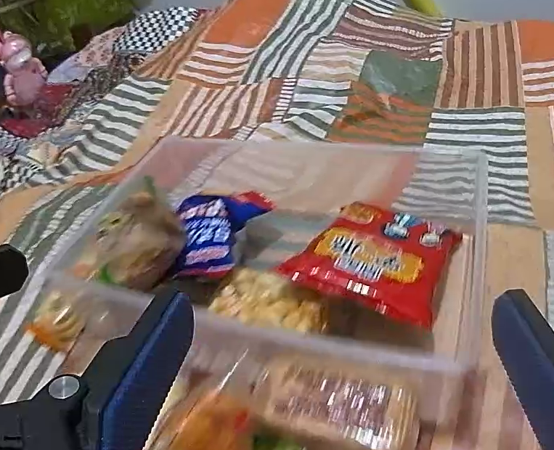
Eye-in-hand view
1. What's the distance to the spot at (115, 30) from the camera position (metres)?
1.161
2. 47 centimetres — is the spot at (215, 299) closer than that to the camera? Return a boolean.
true
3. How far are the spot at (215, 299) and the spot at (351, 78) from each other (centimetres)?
41.0
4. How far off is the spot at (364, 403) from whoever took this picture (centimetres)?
18.5
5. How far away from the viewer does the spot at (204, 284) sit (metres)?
0.294
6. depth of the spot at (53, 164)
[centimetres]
60.0
